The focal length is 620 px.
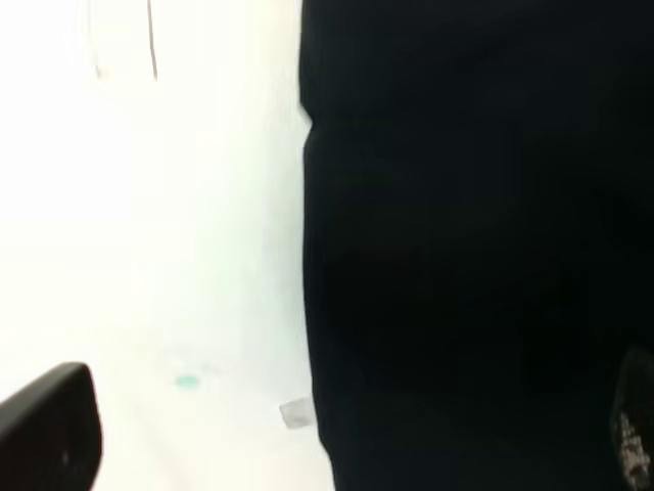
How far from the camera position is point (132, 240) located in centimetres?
23.2

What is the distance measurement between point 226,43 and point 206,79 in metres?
0.01

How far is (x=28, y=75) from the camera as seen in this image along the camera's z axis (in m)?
0.21

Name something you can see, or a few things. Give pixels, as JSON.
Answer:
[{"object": "plain dark mass", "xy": [471, 234]}]

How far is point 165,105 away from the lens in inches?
8.65

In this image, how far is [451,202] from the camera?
8.21 inches

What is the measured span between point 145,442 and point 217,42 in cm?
16.1

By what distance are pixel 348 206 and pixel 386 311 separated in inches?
1.53

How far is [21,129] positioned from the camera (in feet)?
0.72

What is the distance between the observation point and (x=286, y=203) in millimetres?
232

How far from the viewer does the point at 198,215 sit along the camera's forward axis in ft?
0.76

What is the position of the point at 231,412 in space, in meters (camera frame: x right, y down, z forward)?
(-0.039, 0.070, 0.256)

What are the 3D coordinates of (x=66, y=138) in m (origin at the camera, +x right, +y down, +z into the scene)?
(-0.091, -0.036, 0.221)

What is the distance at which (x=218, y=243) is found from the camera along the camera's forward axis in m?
0.23
